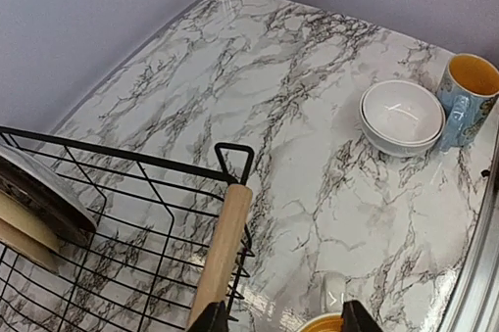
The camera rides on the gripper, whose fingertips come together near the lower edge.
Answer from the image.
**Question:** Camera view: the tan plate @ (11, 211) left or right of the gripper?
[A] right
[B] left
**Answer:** B

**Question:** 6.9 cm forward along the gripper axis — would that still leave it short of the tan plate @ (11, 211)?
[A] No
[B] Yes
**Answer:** B

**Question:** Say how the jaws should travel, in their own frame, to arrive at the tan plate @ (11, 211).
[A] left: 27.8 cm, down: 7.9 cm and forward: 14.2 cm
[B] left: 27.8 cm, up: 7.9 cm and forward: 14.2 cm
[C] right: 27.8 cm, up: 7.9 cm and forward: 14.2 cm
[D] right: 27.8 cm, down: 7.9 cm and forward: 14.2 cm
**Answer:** A

